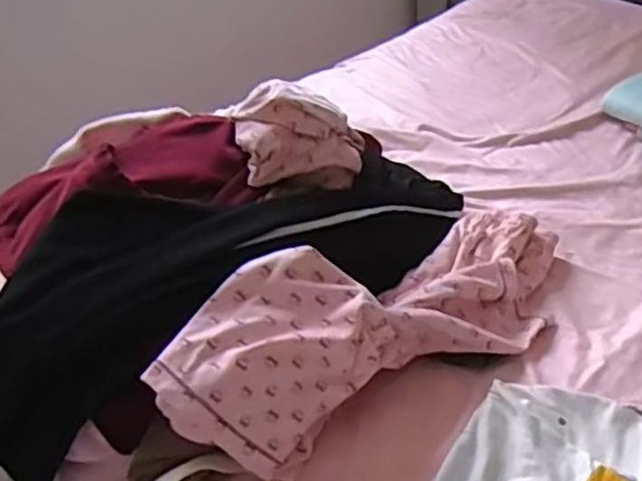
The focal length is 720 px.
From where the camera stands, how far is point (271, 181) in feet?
2.68

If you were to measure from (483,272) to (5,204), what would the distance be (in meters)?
0.59

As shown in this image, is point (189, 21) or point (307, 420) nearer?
point (307, 420)

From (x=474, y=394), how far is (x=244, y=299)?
257 mm

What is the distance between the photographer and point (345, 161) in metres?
0.84

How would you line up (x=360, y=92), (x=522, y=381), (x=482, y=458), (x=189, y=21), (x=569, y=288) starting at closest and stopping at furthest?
1. (x=482, y=458)
2. (x=522, y=381)
3. (x=569, y=288)
4. (x=360, y=92)
5. (x=189, y=21)

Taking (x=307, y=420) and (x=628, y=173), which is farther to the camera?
(x=628, y=173)

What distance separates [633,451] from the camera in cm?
66.8

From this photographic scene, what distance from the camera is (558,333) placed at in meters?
0.80

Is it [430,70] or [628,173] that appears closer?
[628,173]

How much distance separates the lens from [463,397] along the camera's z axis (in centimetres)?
73.5

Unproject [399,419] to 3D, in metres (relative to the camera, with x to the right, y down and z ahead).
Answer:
(0.079, 0.179, 0.717)

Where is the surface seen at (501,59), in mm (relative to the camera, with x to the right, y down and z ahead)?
(359, -359, 1410)

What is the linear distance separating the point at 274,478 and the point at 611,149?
0.77m

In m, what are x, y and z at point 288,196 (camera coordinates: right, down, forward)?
(-0.037, -0.050, 0.813)

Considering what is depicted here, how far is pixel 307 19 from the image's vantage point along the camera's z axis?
1.96m

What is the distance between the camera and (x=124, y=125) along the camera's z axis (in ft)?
2.98

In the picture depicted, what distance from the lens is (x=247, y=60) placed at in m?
1.94

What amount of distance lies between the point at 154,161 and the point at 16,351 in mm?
248

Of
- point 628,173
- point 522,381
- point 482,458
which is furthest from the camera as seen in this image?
point 628,173

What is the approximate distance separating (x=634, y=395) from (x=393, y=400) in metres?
0.24

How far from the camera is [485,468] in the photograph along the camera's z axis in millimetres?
665

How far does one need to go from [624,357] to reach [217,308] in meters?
0.43
